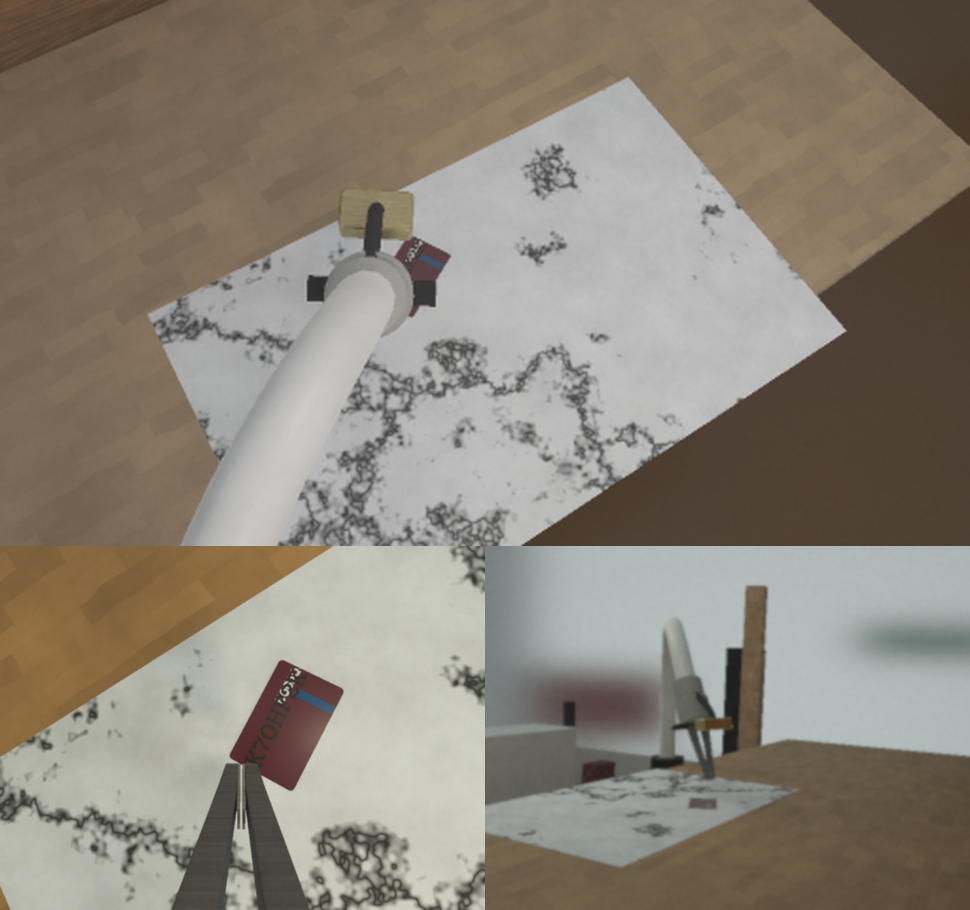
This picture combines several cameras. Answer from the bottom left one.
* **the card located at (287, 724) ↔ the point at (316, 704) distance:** 1.1 in
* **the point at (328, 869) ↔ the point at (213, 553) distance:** 10.3 in
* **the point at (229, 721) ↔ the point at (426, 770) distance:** 5.7 in
